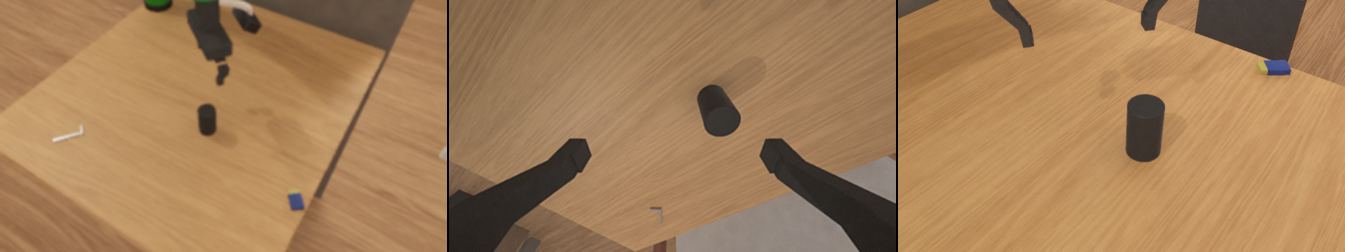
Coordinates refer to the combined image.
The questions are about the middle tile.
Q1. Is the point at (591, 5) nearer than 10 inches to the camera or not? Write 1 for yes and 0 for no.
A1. 1

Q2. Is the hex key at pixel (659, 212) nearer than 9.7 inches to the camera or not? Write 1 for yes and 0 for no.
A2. 0

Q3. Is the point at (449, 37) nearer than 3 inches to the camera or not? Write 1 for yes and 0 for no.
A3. 0

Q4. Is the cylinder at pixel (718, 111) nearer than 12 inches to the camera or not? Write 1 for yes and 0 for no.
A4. 1

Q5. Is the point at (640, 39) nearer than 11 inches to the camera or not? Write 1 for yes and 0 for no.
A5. 1

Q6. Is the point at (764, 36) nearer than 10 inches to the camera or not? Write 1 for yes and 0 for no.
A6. 1

